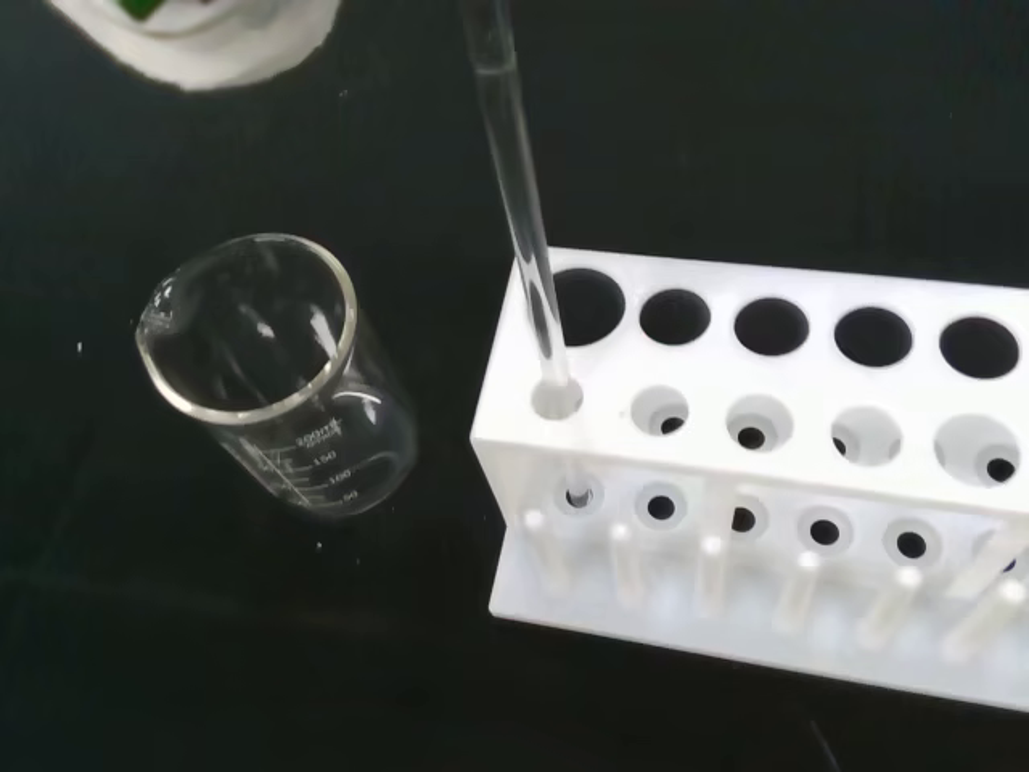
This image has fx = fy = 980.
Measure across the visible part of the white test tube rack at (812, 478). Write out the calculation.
Real size ≈ 13.0 cm
Edge pixels: (742, 660), (776, 269)
Size in the image = sqrt((776 - 742)^2 + (660 - 269)^2) = 392 px
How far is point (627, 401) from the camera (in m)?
0.285
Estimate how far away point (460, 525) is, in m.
0.370
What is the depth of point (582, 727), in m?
0.331
